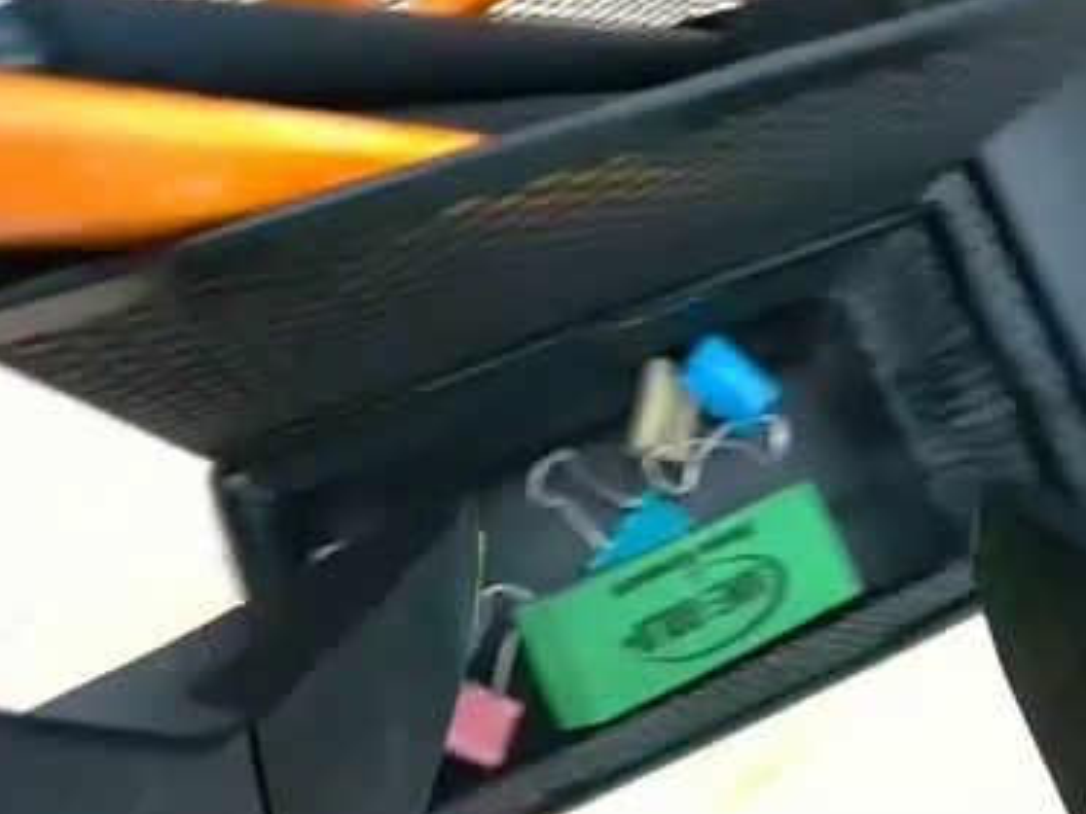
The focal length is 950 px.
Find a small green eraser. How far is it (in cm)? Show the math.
Pixel: (687, 596)
Edges: (532, 677), (842, 540)
Apparent span = sqrt((842 - 532)^2 + (677 - 540)^2) = 339 px
Real span ≈ 5.1 cm
Depth = focal length * real span / apparent span = 950 * 5.1 / 339 = 14.3 cm
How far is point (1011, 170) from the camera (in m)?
0.18
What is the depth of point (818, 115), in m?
0.08
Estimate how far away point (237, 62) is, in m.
0.07
